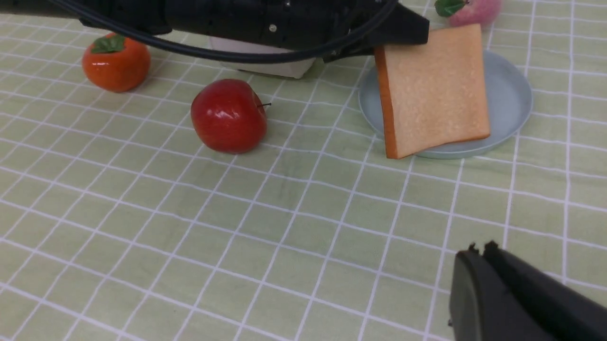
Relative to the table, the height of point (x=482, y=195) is 0 mm.
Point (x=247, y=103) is 65 mm above the table.
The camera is 348 mm above the table.
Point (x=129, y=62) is 46 mm above the table.
